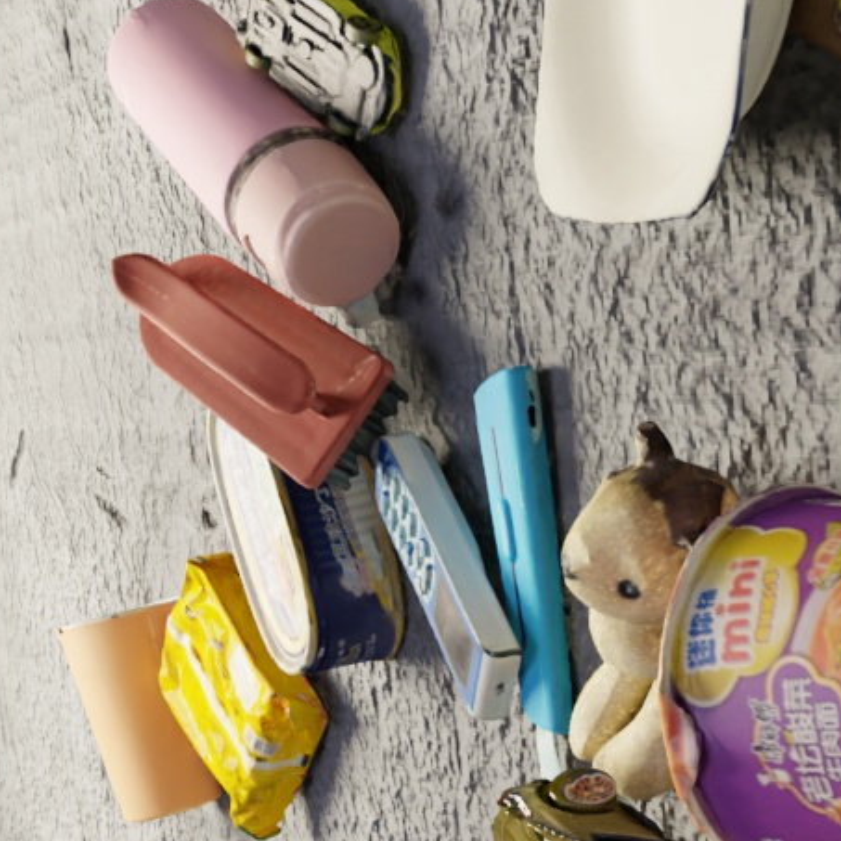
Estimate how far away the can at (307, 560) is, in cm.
80.3
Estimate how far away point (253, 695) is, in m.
0.89
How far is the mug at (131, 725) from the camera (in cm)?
100.8
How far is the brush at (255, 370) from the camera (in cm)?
73.9
